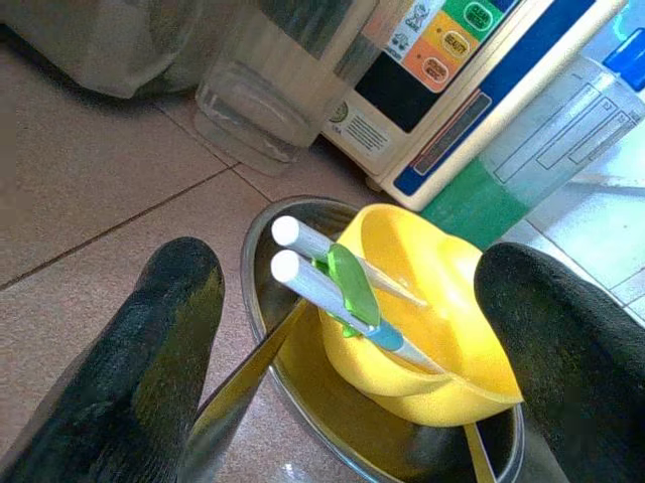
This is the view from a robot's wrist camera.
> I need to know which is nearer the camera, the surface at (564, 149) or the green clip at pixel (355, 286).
green clip at pixel (355, 286)
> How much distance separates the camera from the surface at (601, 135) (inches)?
10.0
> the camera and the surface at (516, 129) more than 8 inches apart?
Yes
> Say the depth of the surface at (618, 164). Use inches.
16.5
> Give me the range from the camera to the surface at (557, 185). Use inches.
11.0
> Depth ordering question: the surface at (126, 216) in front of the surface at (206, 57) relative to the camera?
Yes
